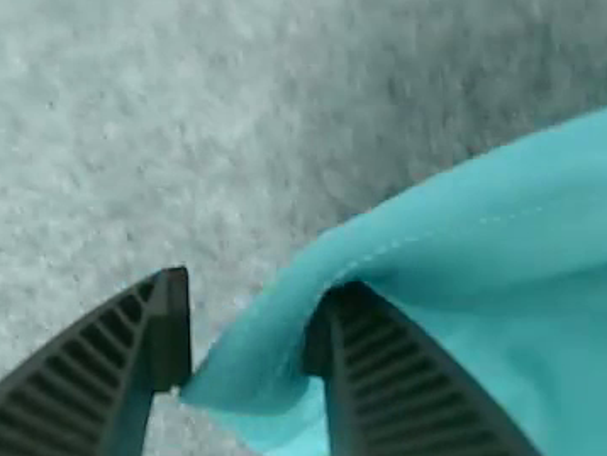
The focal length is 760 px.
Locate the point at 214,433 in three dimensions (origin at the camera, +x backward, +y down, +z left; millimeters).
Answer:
(-238, 62, 27)

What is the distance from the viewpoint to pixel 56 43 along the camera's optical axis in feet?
0.883

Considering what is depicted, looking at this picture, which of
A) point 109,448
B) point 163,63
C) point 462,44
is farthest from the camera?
point 163,63

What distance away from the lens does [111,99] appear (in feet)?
0.855

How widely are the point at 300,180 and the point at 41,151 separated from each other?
9.7cm

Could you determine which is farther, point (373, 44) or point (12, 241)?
point (12, 241)

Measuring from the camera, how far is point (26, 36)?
27.3 cm

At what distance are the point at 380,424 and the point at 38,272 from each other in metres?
0.194

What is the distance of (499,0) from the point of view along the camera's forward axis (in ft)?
0.757

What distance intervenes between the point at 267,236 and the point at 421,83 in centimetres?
6.7

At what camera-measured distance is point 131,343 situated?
0.114 meters

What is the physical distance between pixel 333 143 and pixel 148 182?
6.4 cm

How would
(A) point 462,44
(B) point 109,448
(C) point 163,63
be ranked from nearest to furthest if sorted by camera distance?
1. (B) point 109,448
2. (A) point 462,44
3. (C) point 163,63

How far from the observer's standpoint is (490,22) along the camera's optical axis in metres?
0.230

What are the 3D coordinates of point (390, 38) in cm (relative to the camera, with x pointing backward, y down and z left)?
(-23.8, -5.9, -2.7)

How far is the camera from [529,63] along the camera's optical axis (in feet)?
0.743

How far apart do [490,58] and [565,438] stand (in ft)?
0.355

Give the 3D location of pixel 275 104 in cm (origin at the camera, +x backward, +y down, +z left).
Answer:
(-24.5, -4.0, 0.9)

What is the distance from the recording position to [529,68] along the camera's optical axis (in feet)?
0.742

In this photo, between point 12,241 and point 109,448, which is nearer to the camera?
point 109,448

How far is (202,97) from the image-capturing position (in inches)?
9.92

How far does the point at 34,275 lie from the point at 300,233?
0.096 m

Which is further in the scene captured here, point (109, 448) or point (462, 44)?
point (462, 44)
